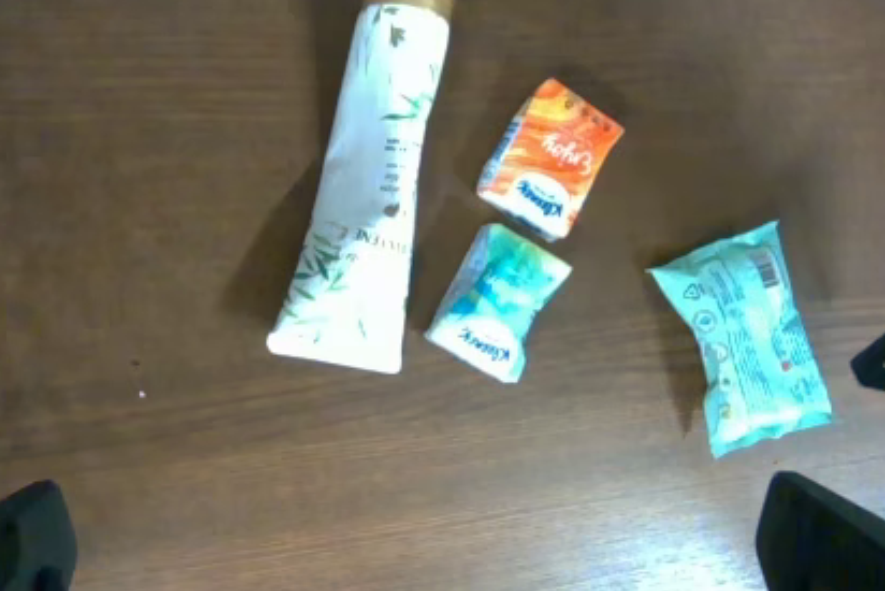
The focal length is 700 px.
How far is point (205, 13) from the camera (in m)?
0.374
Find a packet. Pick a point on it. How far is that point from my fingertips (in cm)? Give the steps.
Where the fingertips would meet: at (413, 517), depth ≈ 9.5 cm
Packet: at (727, 286), depth ≈ 39.7 cm
Ahead = object depth − fingertip depth = 39.7 − 9.5 = 30.2 cm
Right of the fingertips ≈ 17.6 cm
Down from the fingertips ≈ -2.4 cm
Distance = √(ahead² + right² + down²) = √(30.2² + 17.6² + (-2.4)²) = 35.0 cm
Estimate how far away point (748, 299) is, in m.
0.396
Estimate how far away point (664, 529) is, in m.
0.417
